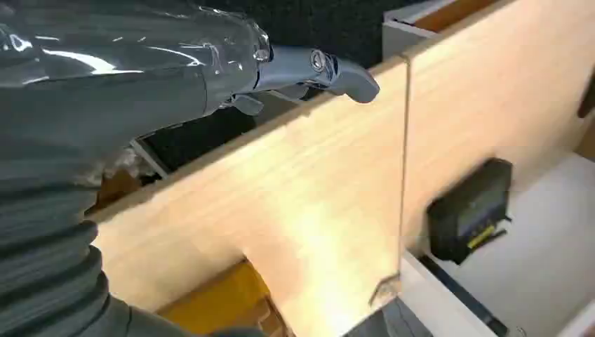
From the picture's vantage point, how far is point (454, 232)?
23.44 inches
